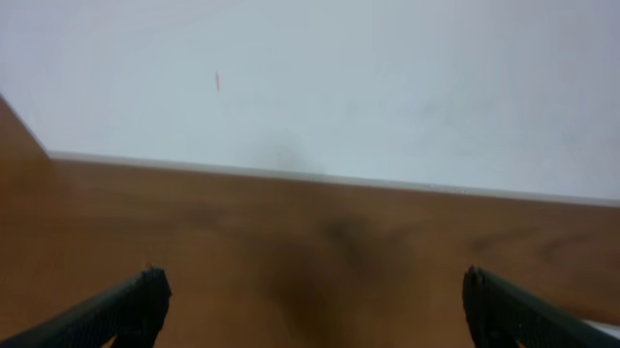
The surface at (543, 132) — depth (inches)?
16.4 inches
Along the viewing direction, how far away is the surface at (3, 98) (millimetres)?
474 millimetres
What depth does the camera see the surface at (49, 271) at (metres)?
0.404 metres
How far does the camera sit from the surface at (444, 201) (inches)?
19.5 inches
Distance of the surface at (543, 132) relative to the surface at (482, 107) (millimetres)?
97 millimetres
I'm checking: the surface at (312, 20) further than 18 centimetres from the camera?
Yes
